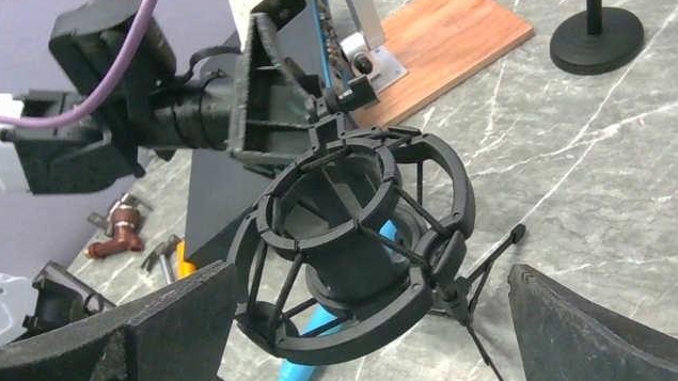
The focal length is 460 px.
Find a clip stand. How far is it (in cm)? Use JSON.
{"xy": [598, 38], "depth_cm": 57.0}
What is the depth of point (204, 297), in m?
0.123
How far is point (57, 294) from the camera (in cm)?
52.5
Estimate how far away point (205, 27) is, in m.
0.907
